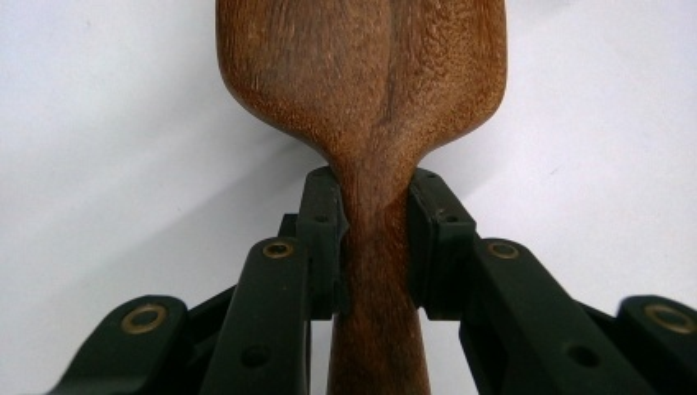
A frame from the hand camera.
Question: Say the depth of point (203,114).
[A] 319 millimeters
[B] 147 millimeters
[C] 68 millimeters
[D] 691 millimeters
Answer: B

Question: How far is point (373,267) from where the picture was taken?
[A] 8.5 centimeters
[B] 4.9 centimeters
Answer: A

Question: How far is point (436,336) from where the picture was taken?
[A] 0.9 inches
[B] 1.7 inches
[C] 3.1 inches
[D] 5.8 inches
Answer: D

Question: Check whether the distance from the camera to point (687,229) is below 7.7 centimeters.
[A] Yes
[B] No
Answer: B

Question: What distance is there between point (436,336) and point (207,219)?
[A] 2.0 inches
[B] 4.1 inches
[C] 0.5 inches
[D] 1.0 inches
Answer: B

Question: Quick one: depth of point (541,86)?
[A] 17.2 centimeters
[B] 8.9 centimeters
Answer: A

